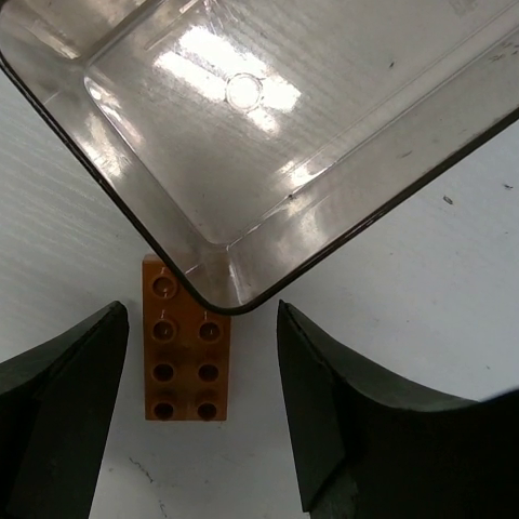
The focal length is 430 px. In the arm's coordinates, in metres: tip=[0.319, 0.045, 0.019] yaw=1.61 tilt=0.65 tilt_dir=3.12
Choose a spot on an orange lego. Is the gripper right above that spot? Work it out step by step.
Orange lego: pixel (186, 337)
Spot straight below the gripper: (200, 312)
Gap right in the image ≈ -0.005 m
Gap up in the image ≈ -0.010 m
Image right, in the arm's axes = (cos(yaw), sin(yaw)) = (cos(1.61), sin(1.61)) = (-0.039, 0.999)
Image up, in the arm's axes = (-sin(yaw), cos(yaw)) = (-0.999, -0.039)
Move = gap right · image right + gap up · image up = -0.005 · (-0.039, 0.999) + (-0.010) · (-0.999, -0.039) = (0.010, -0.005) m
Goal = tip + move = (0.319, 0.045) + (0.010, -0.005) = (0.329, 0.040) m
Distance to move = √(0.010² + (-0.005)²) = 0.011 m
Lined up (within 0.02 m)? 0.011 < 0.02, so yes
